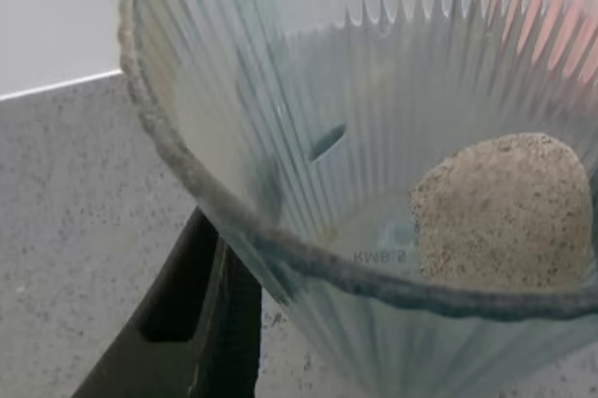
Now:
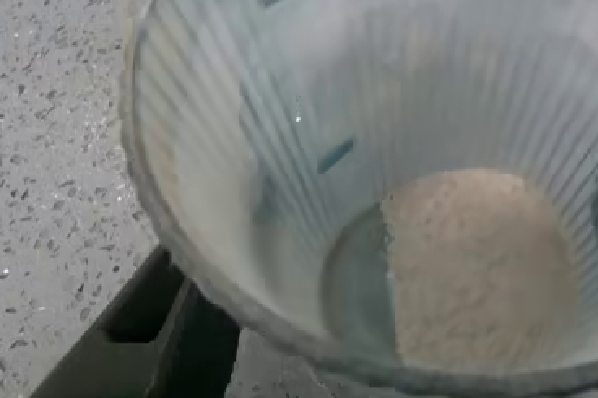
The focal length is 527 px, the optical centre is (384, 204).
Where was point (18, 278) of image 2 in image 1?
hidden
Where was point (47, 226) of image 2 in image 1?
hidden
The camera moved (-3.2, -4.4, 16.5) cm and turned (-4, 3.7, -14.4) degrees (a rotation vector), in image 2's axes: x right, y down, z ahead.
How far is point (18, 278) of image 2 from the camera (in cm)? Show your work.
In image 1: hidden, so can't triangulate
Estimated depth ≈ 16.6 cm
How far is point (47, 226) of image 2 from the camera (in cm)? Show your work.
In image 1: hidden, so can't triangulate
Estimated depth ≈ 17.5 cm
